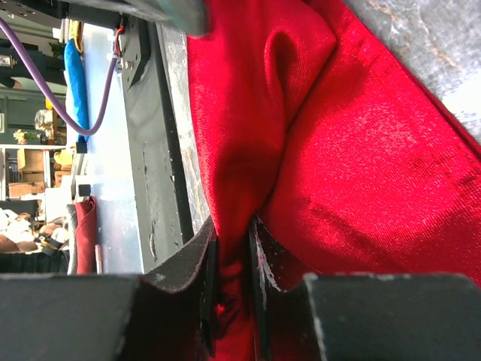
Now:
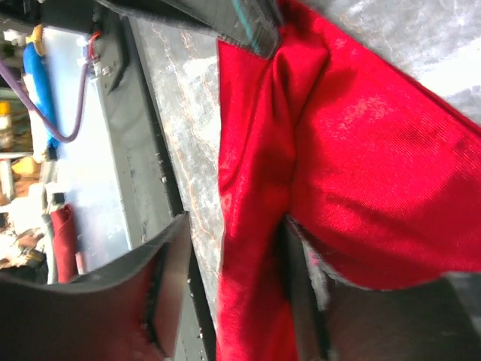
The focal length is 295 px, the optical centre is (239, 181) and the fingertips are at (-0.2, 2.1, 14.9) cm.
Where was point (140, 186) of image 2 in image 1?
[153, 184]
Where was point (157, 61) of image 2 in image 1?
[175, 54]
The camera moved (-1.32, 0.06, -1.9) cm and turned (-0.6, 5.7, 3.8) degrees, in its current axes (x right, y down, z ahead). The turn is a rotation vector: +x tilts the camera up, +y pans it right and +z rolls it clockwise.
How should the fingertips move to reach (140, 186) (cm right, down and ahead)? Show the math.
Same point in image 1: (153, 184)
Lens distortion: small
Without the rotation = (153, 184) rotated by (0.6, -5.7, -3.8) degrees = (120, 188)
Disparity in x = 120 - 140 = -20 px
Pixels from centre = 120 - 239 = -119 px
Depth = (focal length * move right - pixels from centre * move ahead) / disparity = (295 * (-1.32) - (-119) * (-1.9)) / (-20) = (-389.4 - 226.1) / (-20) = -615.5 / (-20) = 30.8 cm
Right of the camera = (x - centre x) * depth / focal length = (140 - 239) * 30.8 / 295 = -10.3 cm
Down from the camera = (y - centre y) * depth / focal length = (186 - 181) * 30.8 / 295 = 0.5 cm
From the fingertips = (right, down, depth) - fingertips = (-10.3, 0.5, 30.8) - (-0.2, 2.1, 14.9) = (-10.1, -1.6, 15.9) cm
Would the fingertips close on that exact spot? no
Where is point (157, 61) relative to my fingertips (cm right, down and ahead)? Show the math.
Same point in image 1: (175, 54)
Lens distortion: small
Without the rotation = (175, 54) rotated by (0.6, -5.7, -3.8) degrees = (134, 52)
Disparity in x = 134 - 157 = -23 px
Pixels from centre = 134 - 239 = -105 px
Depth = (focal length * move right - pixels from centre * move ahead) / disparity = (295 * (-1.32) - (-105) * (-1.9)) / (-23) = (-389.4 - 199.5) / (-23) = -588.9 / (-23) = 25.6 cm
Right of the camera = (x - centre x) * depth / focal length = (157 - 239) * 25.6 / 295 = -7.1 cm
Down from the camera = (y - centre y) * depth / focal length = (61 - 181) * 25.6 / 295 = -10.4 cm
From the fingertips = (right, down, depth) - fingertips = (-7.1, -10.4, 25.6) - (-0.2, 2.1, 14.9) = (-6.9, -12.5, 10.7) cm
Would the fingertips close on that exact spot? no
